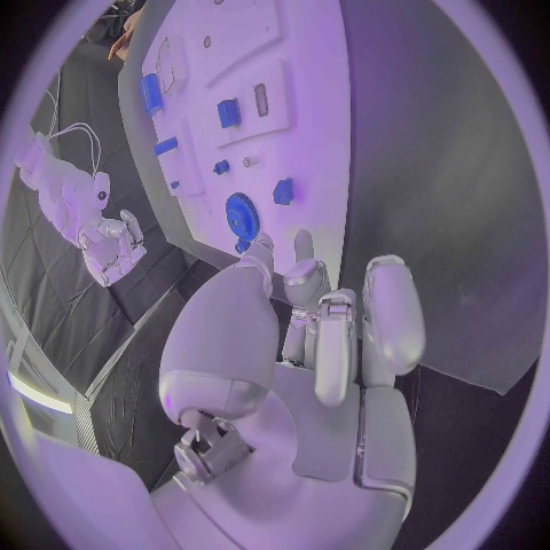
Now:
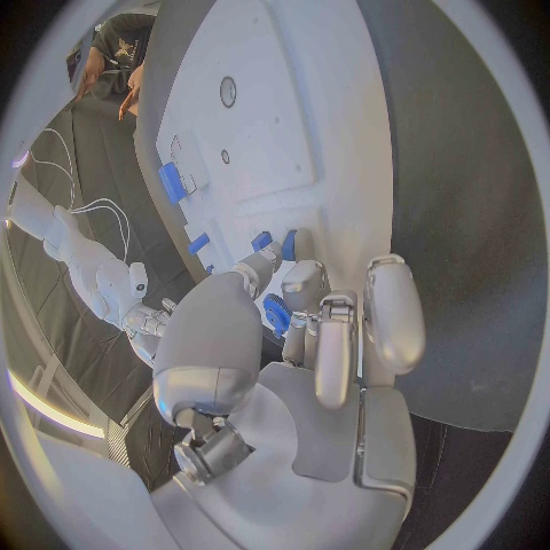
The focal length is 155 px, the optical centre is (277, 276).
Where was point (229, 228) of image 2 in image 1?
[199, 122]
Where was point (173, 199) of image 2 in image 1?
[149, 106]
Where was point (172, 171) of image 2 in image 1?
[153, 81]
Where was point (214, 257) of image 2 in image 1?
[181, 168]
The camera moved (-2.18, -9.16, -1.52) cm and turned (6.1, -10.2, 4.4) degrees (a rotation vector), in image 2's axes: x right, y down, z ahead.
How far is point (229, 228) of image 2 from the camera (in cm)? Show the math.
Match in image 1: (199, 122)
Lens distortion: too large to triangulate
Depth by eye: about 21.1 cm
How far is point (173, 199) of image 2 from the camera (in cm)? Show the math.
Match in image 1: (149, 106)
Lens distortion: too large to triangulate
Depth by eye: about 23.1 cm
